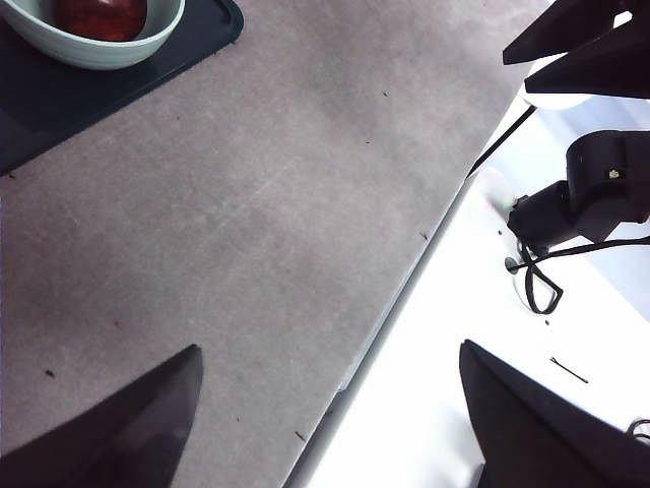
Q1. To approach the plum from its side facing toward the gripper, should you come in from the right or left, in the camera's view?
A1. Right

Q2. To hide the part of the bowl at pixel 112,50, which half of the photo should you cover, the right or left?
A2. Left

